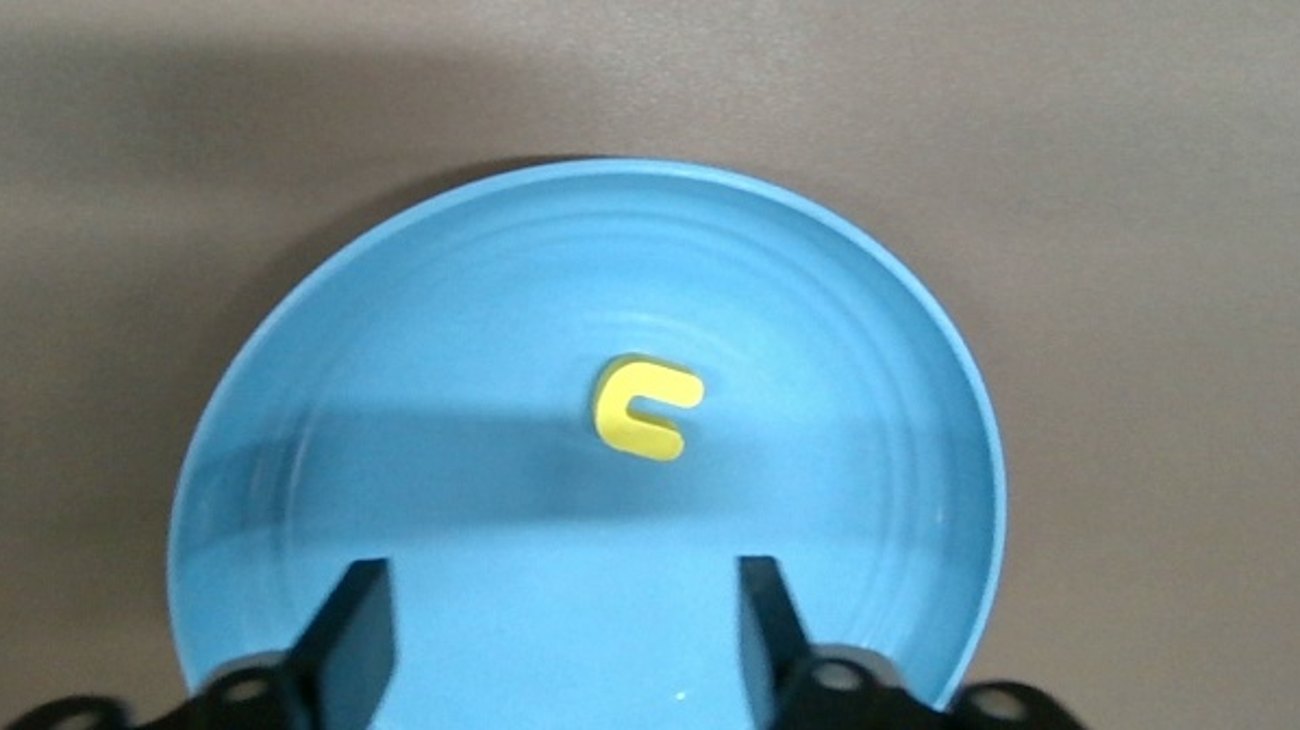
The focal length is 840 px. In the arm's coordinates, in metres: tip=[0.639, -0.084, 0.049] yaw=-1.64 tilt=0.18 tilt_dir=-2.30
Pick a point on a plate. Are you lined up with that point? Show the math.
Plate: at (355, 409)
Going straight down, the gripper lands at: (548, 479)
Offset right in the image ≈ -0.045 m
Offset up in the image ≈ 0.022 m
Image right, in the arm's axes = (cos(yaw), sin(yaw)) = (cos(-1.64), sin(-1.64)) = (-0.069, -0.998)
Image up, in the arm's axes = (-sin(yaw), cos(yaw)) = (0.998, -0.069)
Move = offset right · image right + offset up · image up = -0.045 · (-0.069, -0.998) + 0.022 · (0.998, -0.069) = (0.025, 0.043) m
Goal = tip + move = (0.639, -0.084) + (0.025, 0.043) = (0.664, -0.041) m
Distance to move = √(0.025² + 0.043²) = 0.050 m
Lined up (within 0.02 m)? 0.050 ≥ 0.02, so no
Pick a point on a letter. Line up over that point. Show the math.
Letter: at (614, 405)
Going straight down, the gripper lands at: (548, 479)
Offset right in the image ≈ 0.016 m
Offset up in the image ≈ 0.021 m
Image right, in the arm's axes = (cos(yaw), sin(yaw)) = (cos(-1.64), sin(-1.64)) = (-0.069, -0.998)
Image up, in the arm's axes = (-sin(yaw), cos(yaw)) = (0.998, -0.069)
Move = offset right · image right + offset up · image up = 0.016 · (-0.069, -0.998) + 0.021 · (0.998, -0.069) = (0.020, -0.017) m
Goal = tip + move = (0.639, -0.084) + (0.020, -0.017) = (0.659, -0.101) m
Distance to move = √(0.020² + (-0.017)²) = 0.026 m
Lined up before the move (within 0.02 m)? 0.026 ≥ 0.02, so no
